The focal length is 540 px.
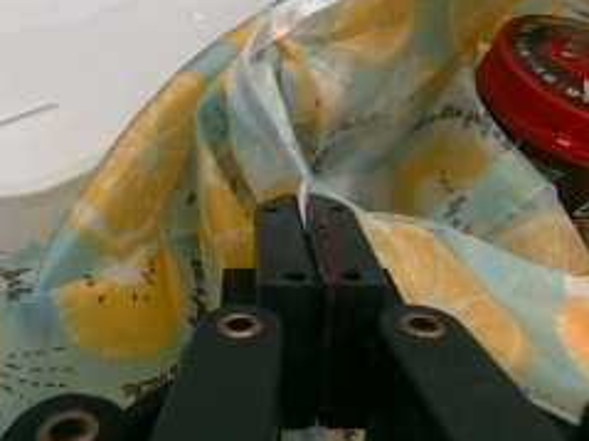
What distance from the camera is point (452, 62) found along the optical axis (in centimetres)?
18.2

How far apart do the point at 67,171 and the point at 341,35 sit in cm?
8.9

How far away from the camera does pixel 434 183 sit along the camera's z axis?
0.589 feet

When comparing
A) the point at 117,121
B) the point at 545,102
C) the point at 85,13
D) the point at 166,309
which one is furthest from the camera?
the point at 85,13

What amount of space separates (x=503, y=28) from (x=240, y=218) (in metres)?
0.118

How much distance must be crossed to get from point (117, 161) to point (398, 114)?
0.101 m

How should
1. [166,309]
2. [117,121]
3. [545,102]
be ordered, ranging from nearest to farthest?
[166,309]
[545,102]
[117,121]

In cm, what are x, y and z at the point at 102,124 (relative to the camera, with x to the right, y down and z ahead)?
(-8.2, -4.1, 22.1)

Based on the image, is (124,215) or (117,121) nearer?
(124,215)

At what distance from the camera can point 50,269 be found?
104 mm

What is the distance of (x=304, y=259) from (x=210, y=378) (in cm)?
2.9

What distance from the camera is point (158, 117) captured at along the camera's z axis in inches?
4.61

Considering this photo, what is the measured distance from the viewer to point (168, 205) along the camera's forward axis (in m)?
0.127

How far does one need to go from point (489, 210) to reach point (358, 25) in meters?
0.068

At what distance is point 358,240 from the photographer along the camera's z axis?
0.092 metres

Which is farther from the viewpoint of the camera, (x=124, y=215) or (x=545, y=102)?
(x=545, y=102)

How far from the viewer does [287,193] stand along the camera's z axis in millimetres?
116

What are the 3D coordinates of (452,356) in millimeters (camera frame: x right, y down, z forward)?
(19, 17, 68)

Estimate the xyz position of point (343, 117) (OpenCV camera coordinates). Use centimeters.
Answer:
(1.5, -3.1, 16.4)

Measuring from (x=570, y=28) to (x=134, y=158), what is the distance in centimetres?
15.2

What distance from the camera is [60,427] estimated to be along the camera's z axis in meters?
0.056

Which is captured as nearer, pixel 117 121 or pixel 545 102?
pixel 545 102

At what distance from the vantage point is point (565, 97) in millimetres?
163
